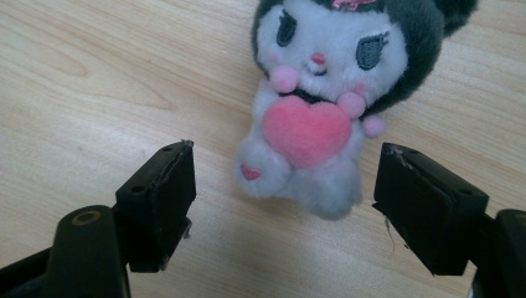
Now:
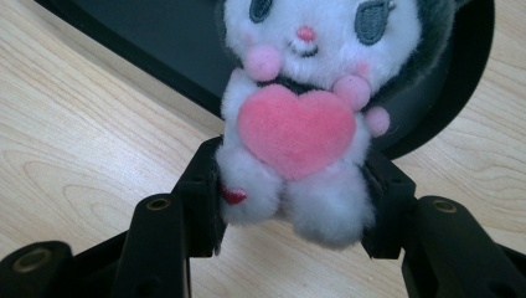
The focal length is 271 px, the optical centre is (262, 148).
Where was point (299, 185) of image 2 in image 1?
moved
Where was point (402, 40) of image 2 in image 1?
moved
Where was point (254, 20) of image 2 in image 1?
moved
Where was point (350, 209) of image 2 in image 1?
moved
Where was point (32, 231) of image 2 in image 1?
out of view
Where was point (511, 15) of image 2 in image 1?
out of view
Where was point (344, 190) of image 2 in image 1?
moved
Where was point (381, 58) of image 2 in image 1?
moved
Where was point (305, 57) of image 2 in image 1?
moved
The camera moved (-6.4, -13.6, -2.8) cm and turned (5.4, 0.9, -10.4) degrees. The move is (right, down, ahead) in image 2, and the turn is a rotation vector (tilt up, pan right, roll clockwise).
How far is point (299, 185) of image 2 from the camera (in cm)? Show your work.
In image 1: it moved, so can't triangulate
Estimated depth ≈ 7.0 cm
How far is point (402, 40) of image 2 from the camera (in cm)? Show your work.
In image 1: it moved, so can't triangulate
Estimated depth ≈ 6.4 cm
